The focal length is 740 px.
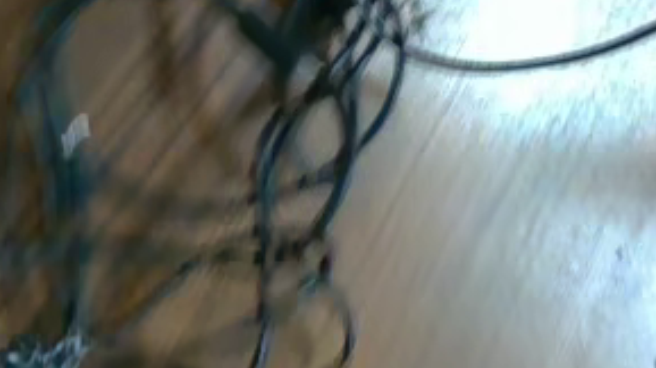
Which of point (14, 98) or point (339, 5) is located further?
point (339, 5)

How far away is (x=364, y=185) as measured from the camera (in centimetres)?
26.3

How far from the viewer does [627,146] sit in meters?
0.320

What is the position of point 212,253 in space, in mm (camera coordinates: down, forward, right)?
(21, 239, -36)

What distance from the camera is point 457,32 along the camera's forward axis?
11.03 inches

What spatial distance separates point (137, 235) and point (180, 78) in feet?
0.164

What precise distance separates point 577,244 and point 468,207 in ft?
0.193

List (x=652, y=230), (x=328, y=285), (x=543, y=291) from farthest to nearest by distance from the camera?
(x=652, y=230), (x=543, y=291), (x=328, y=285)

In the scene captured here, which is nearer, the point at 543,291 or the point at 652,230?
the point at 543,291

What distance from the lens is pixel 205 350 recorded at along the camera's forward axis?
0.238m

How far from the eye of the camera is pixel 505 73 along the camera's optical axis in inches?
11.42

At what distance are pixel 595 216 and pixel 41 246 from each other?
0.714 feet

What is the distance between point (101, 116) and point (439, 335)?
0.468ft

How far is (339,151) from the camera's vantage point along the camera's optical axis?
0.846ft

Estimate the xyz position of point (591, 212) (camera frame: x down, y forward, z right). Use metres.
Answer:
(0.012, 0.310, 0.113)

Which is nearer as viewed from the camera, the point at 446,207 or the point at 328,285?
the point at 328,285

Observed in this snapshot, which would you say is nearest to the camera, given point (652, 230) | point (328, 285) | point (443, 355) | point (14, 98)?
point (14, 98)

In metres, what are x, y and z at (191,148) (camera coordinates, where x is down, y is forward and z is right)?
(-0.011, 0.236, -0.042)

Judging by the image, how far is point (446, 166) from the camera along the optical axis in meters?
0.278

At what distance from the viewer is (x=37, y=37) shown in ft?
0.708

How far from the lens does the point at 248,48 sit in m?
0.244

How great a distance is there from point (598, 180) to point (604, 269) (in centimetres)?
3.8

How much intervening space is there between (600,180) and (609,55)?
0.183ft
